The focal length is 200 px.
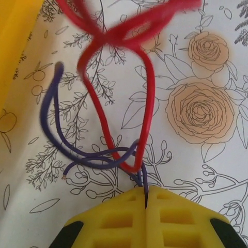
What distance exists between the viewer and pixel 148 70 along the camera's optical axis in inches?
4.61

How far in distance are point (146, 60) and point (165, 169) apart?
6.5 centimetres

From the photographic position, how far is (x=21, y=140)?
0.11 metres

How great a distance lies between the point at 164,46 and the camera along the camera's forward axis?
0.12 meters

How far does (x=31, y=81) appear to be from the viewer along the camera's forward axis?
0.12 metres

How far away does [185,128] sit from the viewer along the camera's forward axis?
0.11m

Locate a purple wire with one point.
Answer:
(44, 121)

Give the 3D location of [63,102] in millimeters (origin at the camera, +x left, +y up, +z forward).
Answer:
(33, 12, 113)

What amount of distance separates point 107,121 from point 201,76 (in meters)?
0.06

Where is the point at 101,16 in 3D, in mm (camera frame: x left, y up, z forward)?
(14, 68, 130)

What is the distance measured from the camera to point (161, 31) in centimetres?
12.5

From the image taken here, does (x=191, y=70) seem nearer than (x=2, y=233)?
No

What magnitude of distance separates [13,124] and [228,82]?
0.12m

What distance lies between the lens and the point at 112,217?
0.07 m

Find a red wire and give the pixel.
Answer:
(152, 103)

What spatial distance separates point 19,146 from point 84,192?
40 millimetres

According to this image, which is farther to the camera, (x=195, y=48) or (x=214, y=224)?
(x=195, y=48)

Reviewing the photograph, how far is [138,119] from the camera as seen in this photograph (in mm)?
109

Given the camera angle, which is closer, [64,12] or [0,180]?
[0,180]
